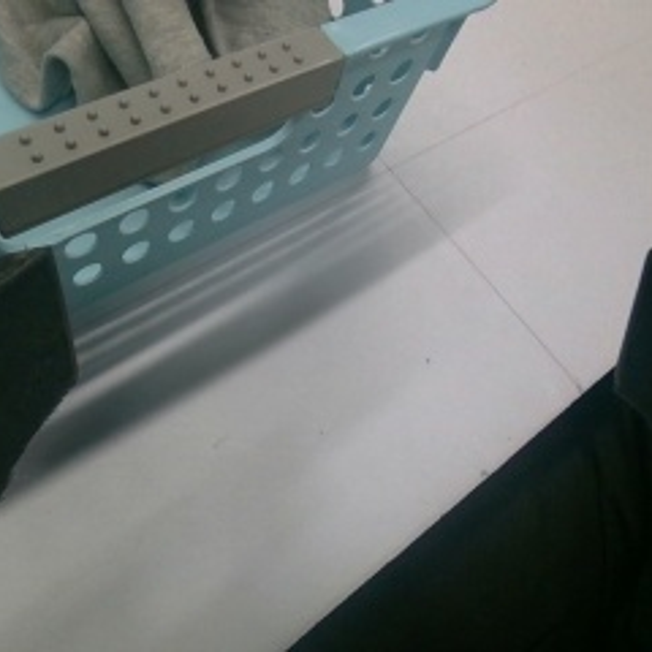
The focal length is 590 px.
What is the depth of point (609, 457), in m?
0.273
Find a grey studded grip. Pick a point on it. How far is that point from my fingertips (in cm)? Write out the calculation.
Where the fingertips would meet: at (327, 300), depth ≈ 10.8 cm
Grey studded grip: at (153, 129), depth ≈ 10.8 cm
Forward = object depth - fingertip depth = 10.8 - 10.8 = 0.0 cm
Right of the fingertips ≈ -3.2 cm
Down from the fingertips ≈ -3.2 cm
Distance = √(forward² + right² + down²) = √(0.0² + (-3.2)² + (-3.2)²) = 4.5 cm
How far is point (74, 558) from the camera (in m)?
0.151
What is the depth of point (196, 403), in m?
0.174
